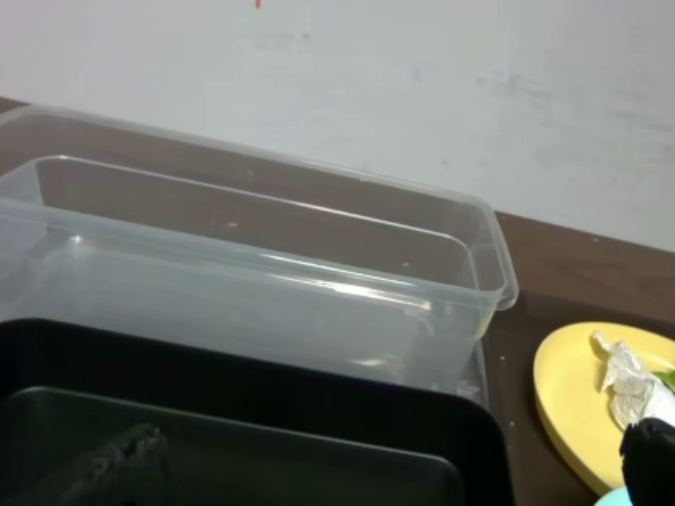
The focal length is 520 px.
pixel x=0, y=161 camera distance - 0.35 m
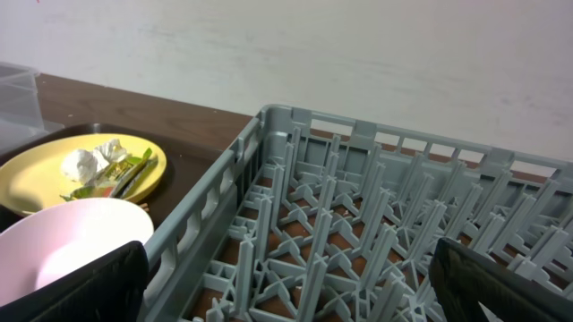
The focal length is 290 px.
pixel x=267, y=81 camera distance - 0.59 m
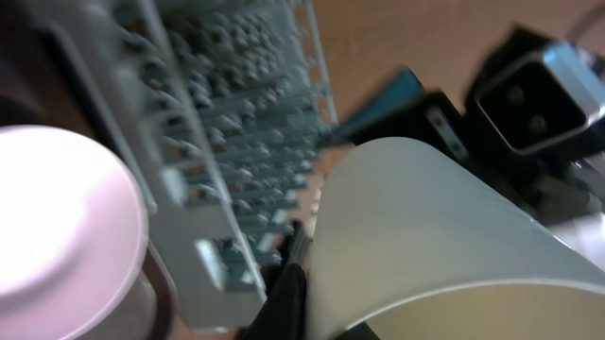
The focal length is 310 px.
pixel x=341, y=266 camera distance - 0.06 m
